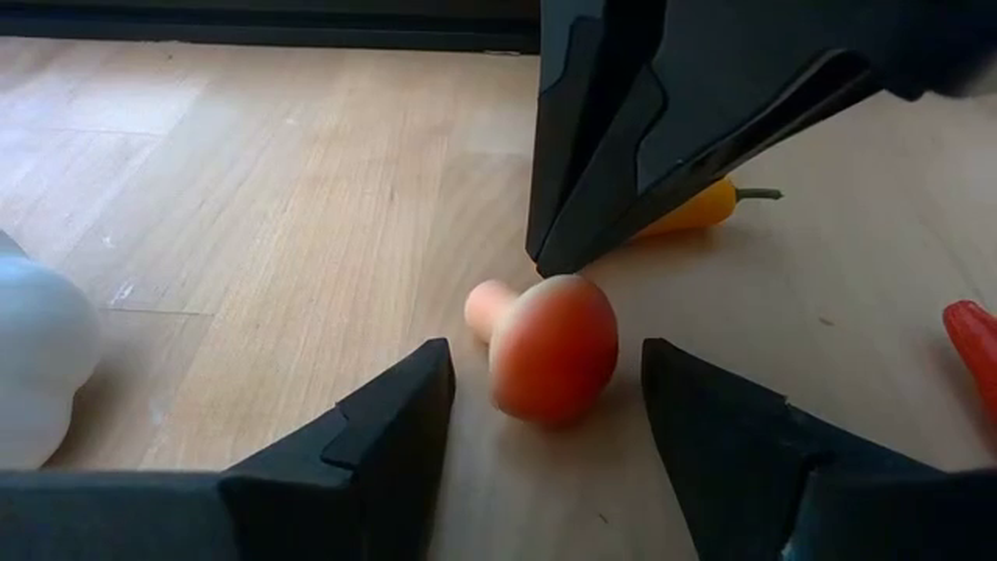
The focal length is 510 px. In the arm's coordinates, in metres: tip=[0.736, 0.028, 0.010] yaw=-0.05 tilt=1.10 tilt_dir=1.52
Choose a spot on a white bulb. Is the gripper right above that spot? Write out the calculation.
White bulb: at (33, 362)
Where the gripper would land: (549, 373)
Error right in the picture ≈ -0.094 m
Error up in the picture ≈ -0.010 m (as if seen from straight overhead; perspective puts the point's pixel above the landing spot)
Picture right, in the arm's axes = (cos(yaw), sin(yaw)) = (cos(-0.05), sin(-0.05)) = (0.999, -0.050)
Picture up, in the arm's axes = (-sin(yaw), cos(yaw)) = (0.050, 0.999)
Move = error right × picture right + error up × picture up = -0.094 × (0.999, -0.050) + (-0.010) × (0.050, 0.999) = (-0.094, -0.005) m
Target = tip + move = (0.736, 0.028) + (-0.094, -0.005) = (0.642, 0.023) m
Length of the move = √((-0.094)² + (-0.005)²) = 0.094 m
Lined up (within 0.02 m)? 0.094 ≥ 0.02, so no
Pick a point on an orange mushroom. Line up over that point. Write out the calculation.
Orange mushroom: at (549, 346)
Where the gripper would land: (549, 373)
Error right in the picture ≈ -0.003 m
Error up in the picture ≈ -0.009 m (as if seen from straight overhead; perspective puts the point's pixel above the landing spot)
Picture right, in the arm's axes = (cos(yaw), sin(yaw)) = (cos(-0.05), sin(-0.05)) = (0.999, -0.050)
Picture up, in the arm's axes = (-sin(yaw), cos(yaw)) = (0.050, 0.999)
Move = error right × picture right + error up × picture up = -0.003 × (0.999, -0.050) + (-0.009) × (0.050, 0.999) = (-0.003, -0.009) m
Target = tip + move = (0.736, 0.028) + (-0.003, -0.009) = (0.733, 0.019) m
Length of the move = √((-0.003)² + (-0.009)²) = 0.009 m
Lined up to begin with (within 0.02 m)? 0.009 < 0.02, so yes
